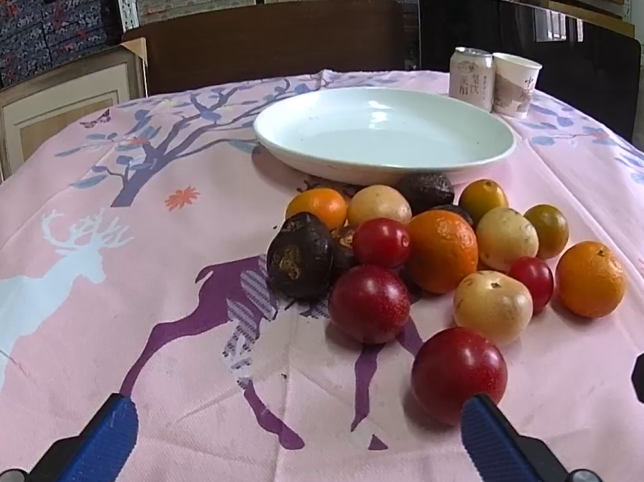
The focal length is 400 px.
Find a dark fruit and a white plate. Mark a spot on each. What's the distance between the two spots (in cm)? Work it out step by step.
Dark fruit: at (369, 303), depth: about 17.7 cm
White plate: at (352, 136), depth: about 39.7 cm
Offset in the image plane: about 17.0 cm
Depth offset = 39.7 - 17.7 = 22.0 cm
Straight-line distance = sqrt(offset in the image plane^2 + depth offset^2) = sqrt(17.0^2 + 22.0^2) = 27.8 cm
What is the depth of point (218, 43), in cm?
105.6
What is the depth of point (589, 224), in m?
0.262
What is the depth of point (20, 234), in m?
0.291
